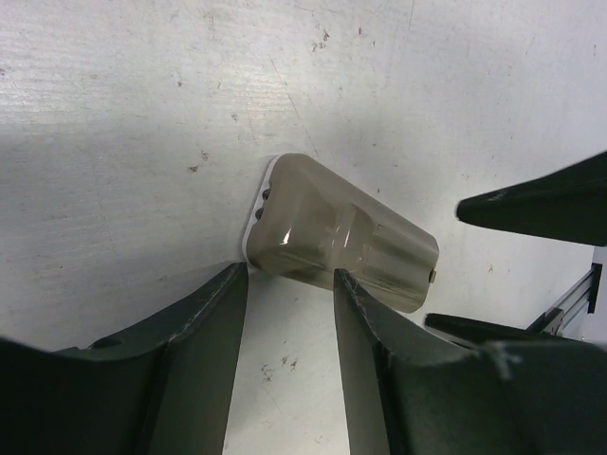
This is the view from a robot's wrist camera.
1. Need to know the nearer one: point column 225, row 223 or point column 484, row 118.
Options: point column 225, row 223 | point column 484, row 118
point column 225, row 223
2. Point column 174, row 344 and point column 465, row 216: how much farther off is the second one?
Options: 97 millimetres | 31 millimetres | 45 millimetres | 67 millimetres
97 millimetres
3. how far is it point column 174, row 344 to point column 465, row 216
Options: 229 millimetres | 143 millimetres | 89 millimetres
143 millimetres
